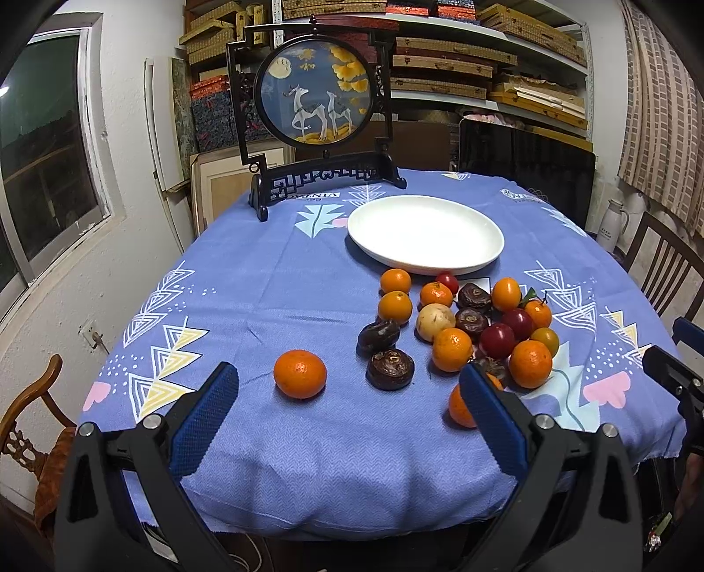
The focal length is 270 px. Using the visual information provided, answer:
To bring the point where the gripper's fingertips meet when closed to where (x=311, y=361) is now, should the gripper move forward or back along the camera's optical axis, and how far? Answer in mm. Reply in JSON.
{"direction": "forward", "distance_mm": 88}

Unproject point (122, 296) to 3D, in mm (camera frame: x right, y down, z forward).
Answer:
(-1086, 35, 962)

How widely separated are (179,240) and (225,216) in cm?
108.0

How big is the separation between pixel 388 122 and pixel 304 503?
31.26 inches

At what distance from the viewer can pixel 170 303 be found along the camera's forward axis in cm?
32.6

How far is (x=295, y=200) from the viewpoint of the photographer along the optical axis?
63.0 centimetres

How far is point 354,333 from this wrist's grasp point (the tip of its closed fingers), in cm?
15.7

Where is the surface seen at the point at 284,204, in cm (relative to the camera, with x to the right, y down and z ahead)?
(-15.1, -20.2, 61.2)

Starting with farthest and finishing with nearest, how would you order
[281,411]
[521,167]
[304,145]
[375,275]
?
[521,167], [304,145], [375,275], [281,411]

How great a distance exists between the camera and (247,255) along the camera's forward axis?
43.0cm

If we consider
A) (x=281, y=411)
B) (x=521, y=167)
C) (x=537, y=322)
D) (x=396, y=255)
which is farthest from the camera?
(x=521, y=167)

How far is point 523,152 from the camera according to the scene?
3.661 feet

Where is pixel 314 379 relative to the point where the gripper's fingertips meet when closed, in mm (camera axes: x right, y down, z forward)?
(-27, 38, 80)

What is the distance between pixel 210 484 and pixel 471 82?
174.8cm

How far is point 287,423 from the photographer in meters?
0.199

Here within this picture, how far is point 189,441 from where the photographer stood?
63mm

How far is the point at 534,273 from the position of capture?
0.362 m

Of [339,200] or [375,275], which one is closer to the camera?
[375,275]

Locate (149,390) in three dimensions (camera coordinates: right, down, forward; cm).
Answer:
(-20.5, 10.4, 20.9)

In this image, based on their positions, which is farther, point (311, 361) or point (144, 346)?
point (144, 346)

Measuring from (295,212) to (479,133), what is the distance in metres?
1.152

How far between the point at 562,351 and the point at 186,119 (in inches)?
75.42

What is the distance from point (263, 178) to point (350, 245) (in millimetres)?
307

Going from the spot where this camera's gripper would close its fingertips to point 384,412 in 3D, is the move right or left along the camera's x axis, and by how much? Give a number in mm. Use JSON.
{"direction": "right", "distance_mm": 30}

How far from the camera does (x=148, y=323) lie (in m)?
0.291

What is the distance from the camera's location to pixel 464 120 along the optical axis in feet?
3.547

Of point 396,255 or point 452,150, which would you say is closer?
point 396,255
